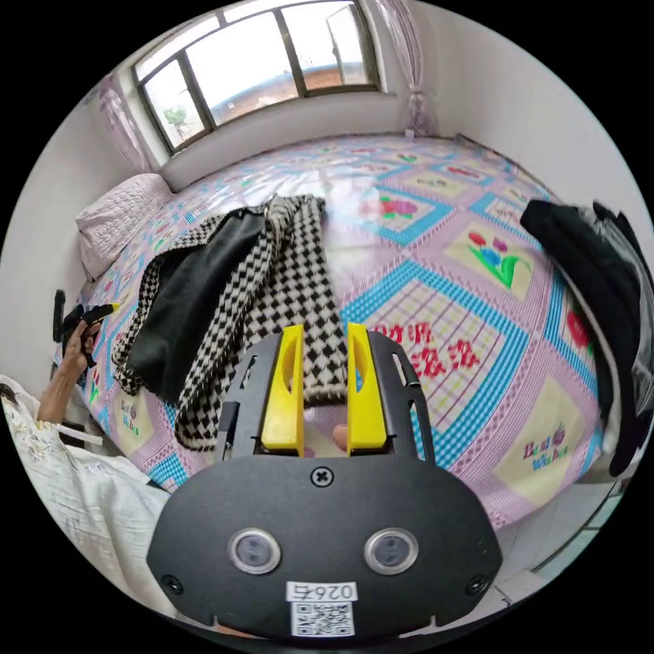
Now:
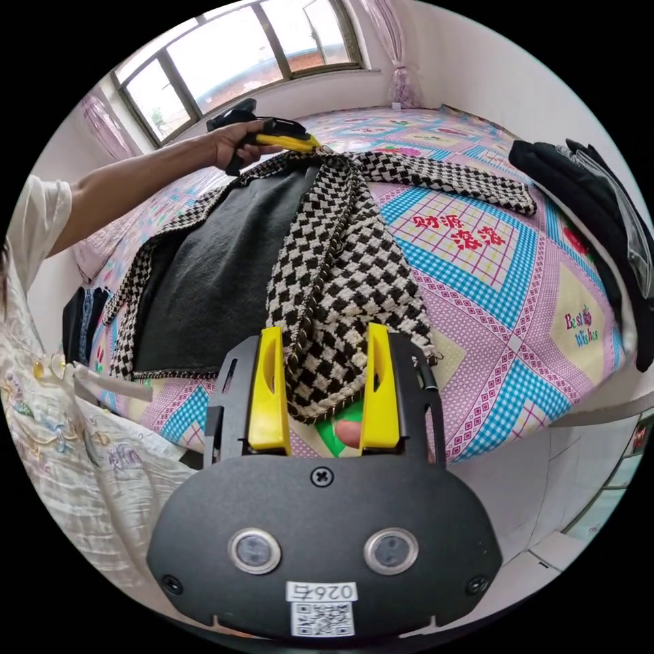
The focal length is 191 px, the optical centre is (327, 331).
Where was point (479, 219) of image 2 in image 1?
[457, 326]
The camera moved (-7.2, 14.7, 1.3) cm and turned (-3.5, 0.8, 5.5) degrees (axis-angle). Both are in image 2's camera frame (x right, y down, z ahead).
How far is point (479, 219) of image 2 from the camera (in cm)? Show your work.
Match in image 1: (457, 326)
Lens distortion: too large to triangulate
Estimated depth ≈ 22.7 cm
